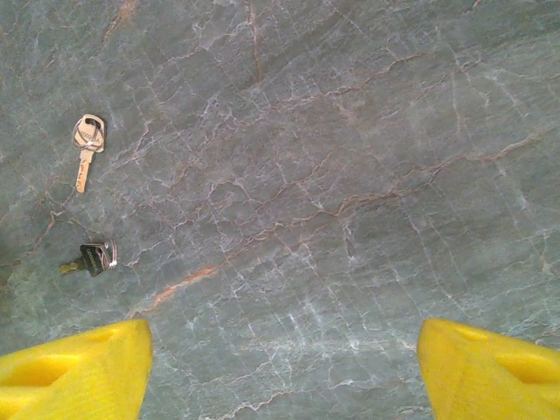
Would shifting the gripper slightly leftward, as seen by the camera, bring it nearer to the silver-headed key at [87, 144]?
yes
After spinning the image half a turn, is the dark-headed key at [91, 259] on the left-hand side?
no
